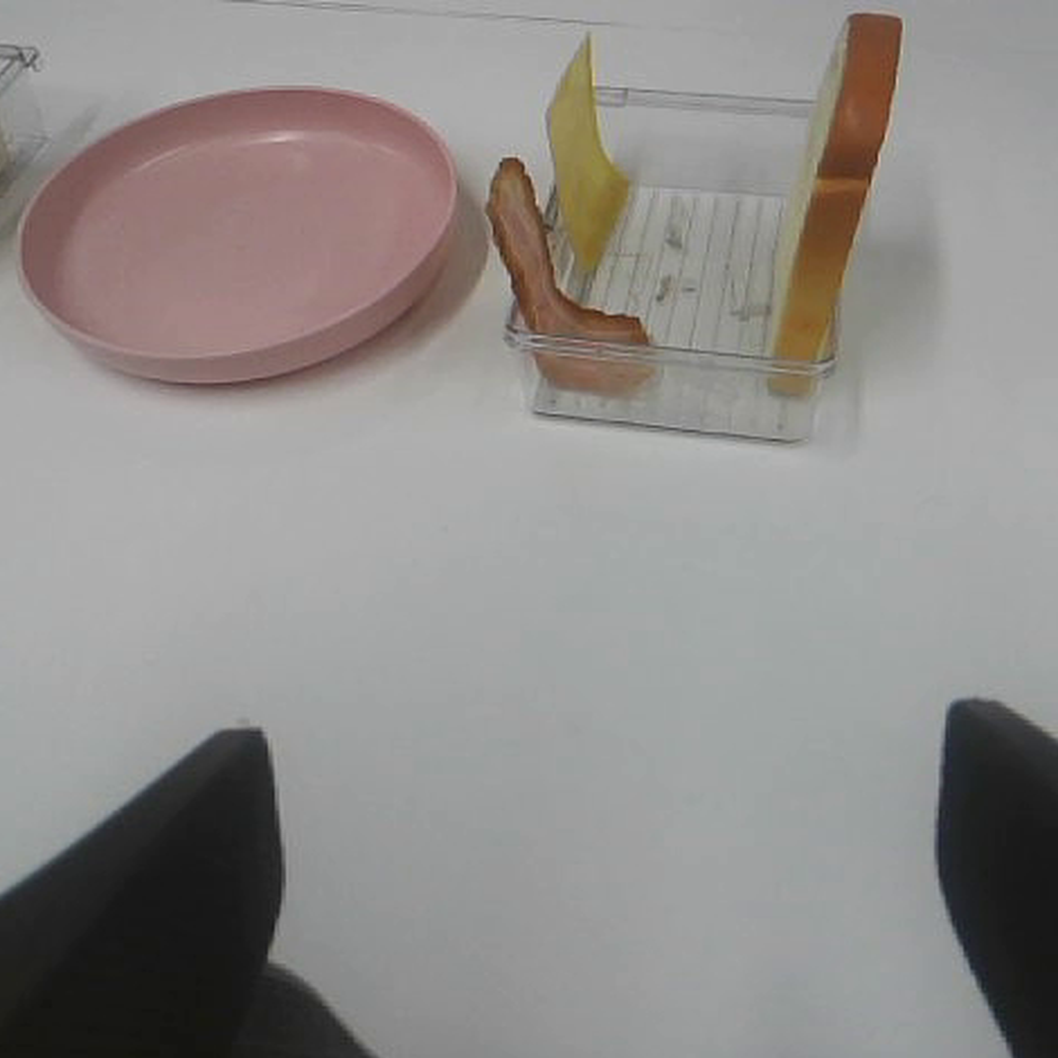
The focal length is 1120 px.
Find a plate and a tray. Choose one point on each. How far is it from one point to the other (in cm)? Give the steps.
Plate: at (235, 237), depth ≈ 55.7 cm
Tray: at (710, 158), depth ≈ 57.1 cm
Gap across the image ≈ 23.9 cm
Depth gap = 57.1 - 55.7 = 1.4 cm
Straight-line distance = √(gap across the image² + depth gap²) = √(23.9² + 1.4²) = 23.9 cm
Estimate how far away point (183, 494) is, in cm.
46.1
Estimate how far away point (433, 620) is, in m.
0.42
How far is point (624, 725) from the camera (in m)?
0.39
